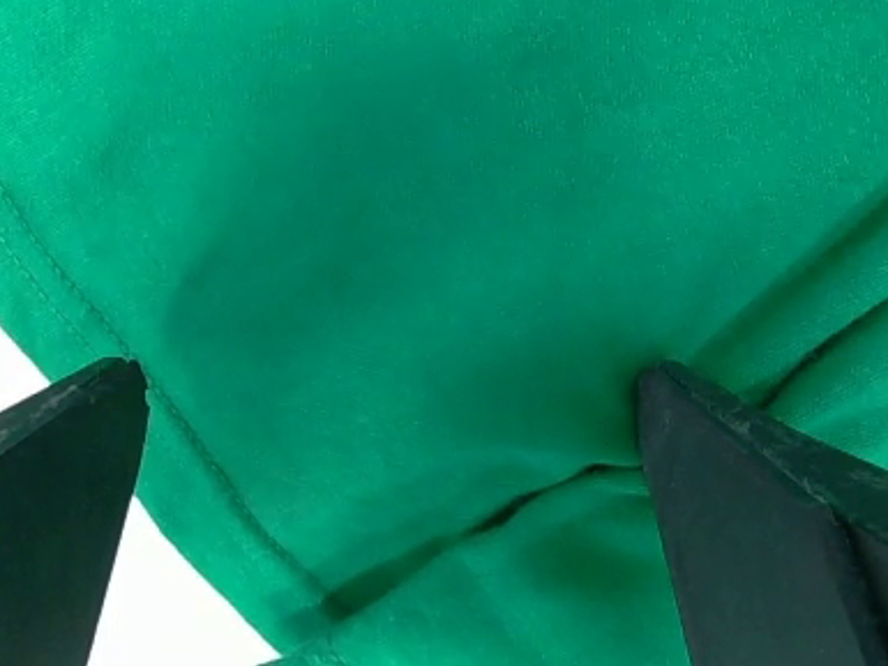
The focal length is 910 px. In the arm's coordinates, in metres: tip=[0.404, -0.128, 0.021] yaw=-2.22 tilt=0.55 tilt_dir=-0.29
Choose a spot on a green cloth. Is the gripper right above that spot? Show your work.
Green cloth: pixel (400, 79)
Where the gripper would land: (393, 368)
Offset right in the picture ≈ 0.002 m
Offset up in the picture ≈ 0.048 m
Picture right, in the arm's axes = (cos(yaw), sin(yaw)) = (cos(-2.22), sin(-2.22)) = (-0.605, -0.797)
Picture up, in the arm's axes = (-sin(yaw), cos(yaw)) = (0.797, -0.605)
Move = offset right × picture right + offset up × picture up = 0.002 × (-0.605, -0.797) + 0.048 × (0.797, -0.605) = (0.037, -0.031) m
New position = tip + move = (0.404, -0.128) + (0.037, -0.031) = (0.441, -0.159) m
Distance to move = √(0.037² + (-0.031)²) = 0.048 m
Lined up (within 0.02 m)? 0.048 ≥ 0.02, so no
